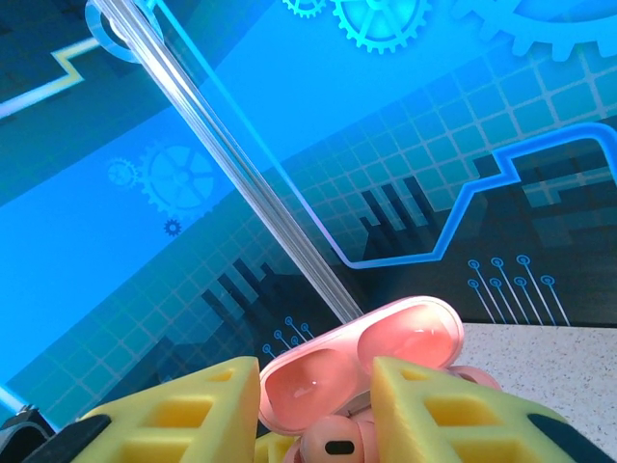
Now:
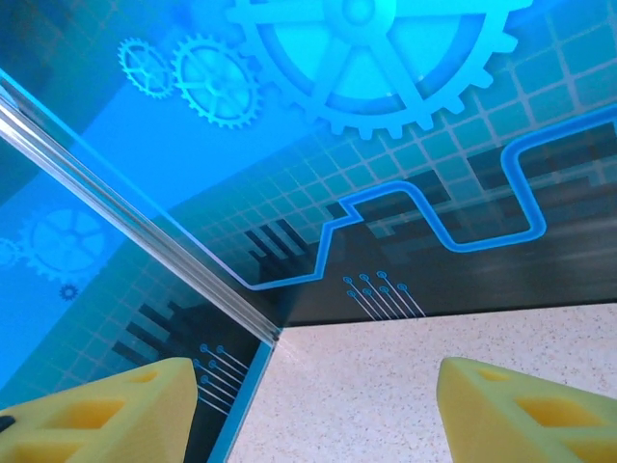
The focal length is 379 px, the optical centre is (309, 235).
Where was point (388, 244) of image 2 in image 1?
[546, 217]
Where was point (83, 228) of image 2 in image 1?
[197, 168]
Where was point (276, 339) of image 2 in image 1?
hidden
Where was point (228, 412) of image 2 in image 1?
hidden
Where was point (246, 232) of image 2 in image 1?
[363, 193]
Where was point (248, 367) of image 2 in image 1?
hidden
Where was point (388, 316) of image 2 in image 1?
[514, 320]
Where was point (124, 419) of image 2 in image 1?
on the gripper
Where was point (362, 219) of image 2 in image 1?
[518, 179]
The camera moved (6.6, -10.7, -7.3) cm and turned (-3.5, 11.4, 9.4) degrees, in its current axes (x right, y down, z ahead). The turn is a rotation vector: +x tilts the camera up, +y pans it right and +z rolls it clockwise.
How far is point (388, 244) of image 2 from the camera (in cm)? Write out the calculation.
Match in image 1: (546, 217)
Lens distortion: small
Without the rotation = (546, 217) rotated by (3.5, -11.4, -9.4) degrees = (446, 167)
Disparity in y = 167 − 244 = -77 px
Pixels from centre = 167 − 235 = -68 px
Depth = (focal length × move down − pixels from centre × move ahead) / disparity = (379 × (-10.7) − (-68) × (-7.3)) / (-77) = (-4055.3 − 496.4) / (-77) = -4551.7 / (-77) = 59.1 cm
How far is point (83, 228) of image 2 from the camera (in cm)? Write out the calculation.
Match in image 1: (197, 168)
Lens distortion: small
Without the rotation = (197, 168) rotated by (3.5, -11.4, -9.4) degrees = (94, 165)
Disparity in y = 165 − 228 = -63 px
Pixels from centre = 165 − 235 = -70 px
Depth = (focal length × move down − pixels from centre × move ahead) / disparity = (379 × (-10.7) − (-70) × (-7.3)) / (-63) = (-4055.3 − 511) / (-63) = -4566.3 / (-63) = 72.5 cm
